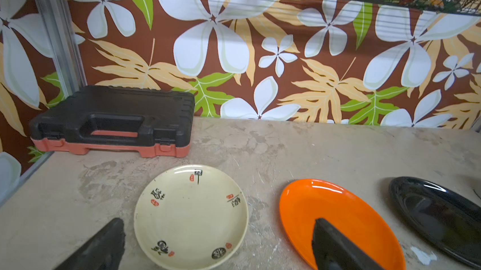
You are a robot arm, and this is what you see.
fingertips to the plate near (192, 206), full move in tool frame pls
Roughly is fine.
Left: 4 cm; down: 14 cm; forward: 14 cm.

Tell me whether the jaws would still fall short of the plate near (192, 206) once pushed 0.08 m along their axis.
Yes.

